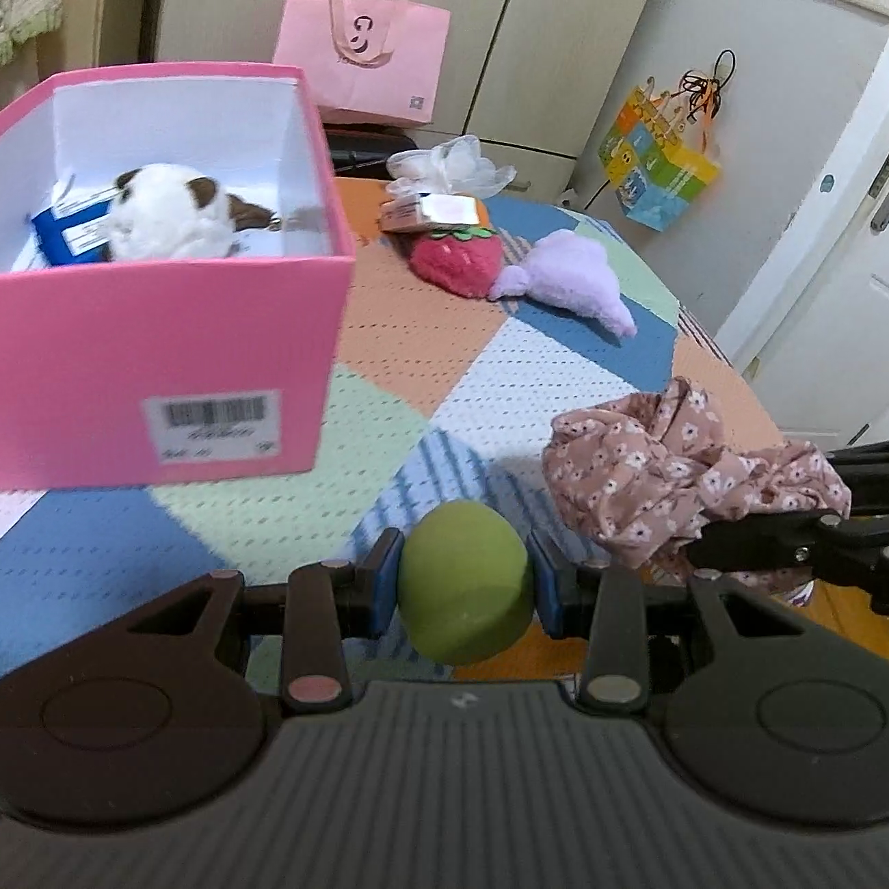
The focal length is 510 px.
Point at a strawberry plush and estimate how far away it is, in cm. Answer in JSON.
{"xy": [459, 257], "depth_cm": 32.9}
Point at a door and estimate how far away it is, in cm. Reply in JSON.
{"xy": [879, 260], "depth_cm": 74.2}
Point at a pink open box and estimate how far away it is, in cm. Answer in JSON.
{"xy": [127, 356], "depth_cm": 13.6}
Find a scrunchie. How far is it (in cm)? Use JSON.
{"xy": [667, 472], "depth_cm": 14.8}
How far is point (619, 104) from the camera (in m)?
1.070
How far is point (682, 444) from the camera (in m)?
0.156
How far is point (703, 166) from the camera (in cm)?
79.8
